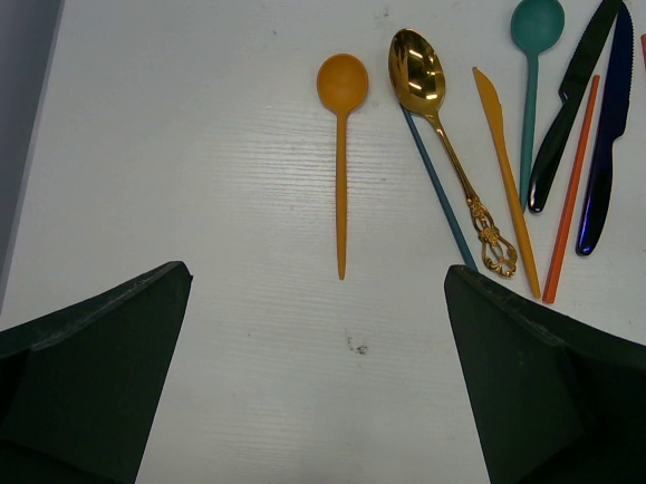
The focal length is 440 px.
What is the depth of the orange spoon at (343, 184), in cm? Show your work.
Physical size ≈ 17.6 cm
Endpoints: (343, 54), (343, 279)
Size in pixels = 279 − 54 = 225 px
Distance from the camera = focal length × physical size ÷ size in pixels = 440 × 17.6 ÷ 225 = 34.4 cm
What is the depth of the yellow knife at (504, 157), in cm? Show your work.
Physical size ≈ 17.9 cm
Endpoints: (483, 74), (540, 294)
Size in pixels = √((540 − 483)² + (294 − 74)²) = 227 px
Distance from the camera = focal length × physical size ÷ size in pixels = 440 × 17.9 ÷ 227 = 34.7 cm
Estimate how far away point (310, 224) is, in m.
0.340
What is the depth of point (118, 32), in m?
0.379
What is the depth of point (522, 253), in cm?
32.4
